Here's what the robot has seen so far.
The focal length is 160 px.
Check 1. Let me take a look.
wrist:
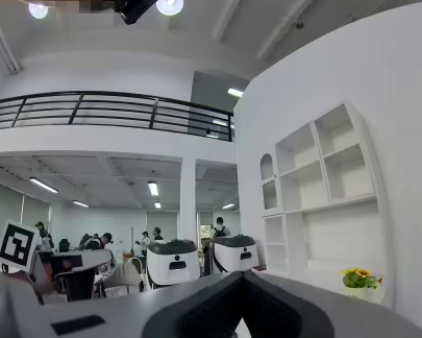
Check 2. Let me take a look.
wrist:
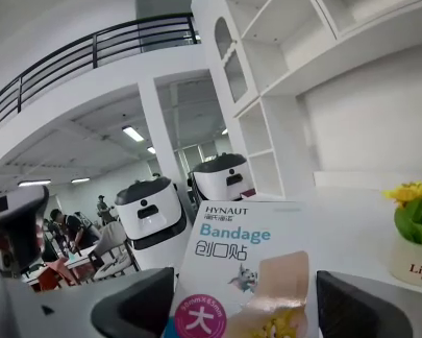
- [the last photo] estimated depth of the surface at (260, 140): 97.3 cm
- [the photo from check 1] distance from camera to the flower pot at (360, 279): 38.1 cm
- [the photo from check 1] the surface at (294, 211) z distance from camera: 104.6 cm
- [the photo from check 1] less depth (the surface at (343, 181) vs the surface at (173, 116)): the surface at (343, 181)
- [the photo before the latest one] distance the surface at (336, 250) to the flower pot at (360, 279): 58.8 cm
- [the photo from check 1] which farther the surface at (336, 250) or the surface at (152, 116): the surface at (152, 116)
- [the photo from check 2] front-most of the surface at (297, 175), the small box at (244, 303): the small box at (244, 303)
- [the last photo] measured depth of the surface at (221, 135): 461.8 cm
